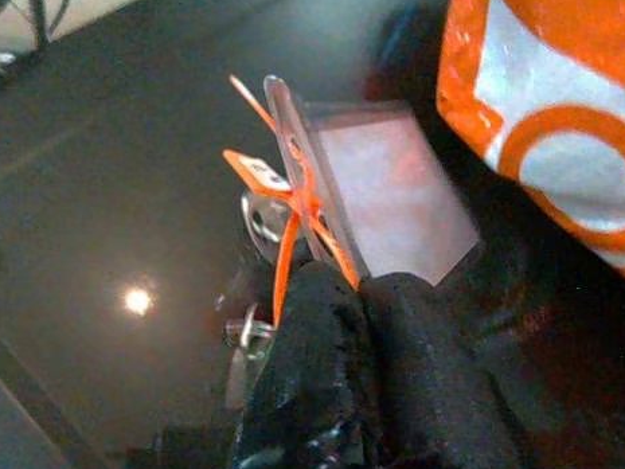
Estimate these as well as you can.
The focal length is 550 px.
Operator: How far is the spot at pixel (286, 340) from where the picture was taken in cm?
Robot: It's about 6.9 cm away.
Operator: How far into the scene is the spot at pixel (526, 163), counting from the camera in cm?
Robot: About 18.5 cm from the camera.
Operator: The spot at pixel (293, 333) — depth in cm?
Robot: About 7.0 cm from the camera.
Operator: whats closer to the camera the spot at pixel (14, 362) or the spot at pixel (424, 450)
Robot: The spot at pixel (424, 450) is nearer.
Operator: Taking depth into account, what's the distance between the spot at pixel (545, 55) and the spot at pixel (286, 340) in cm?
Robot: 14.2 cm or so.
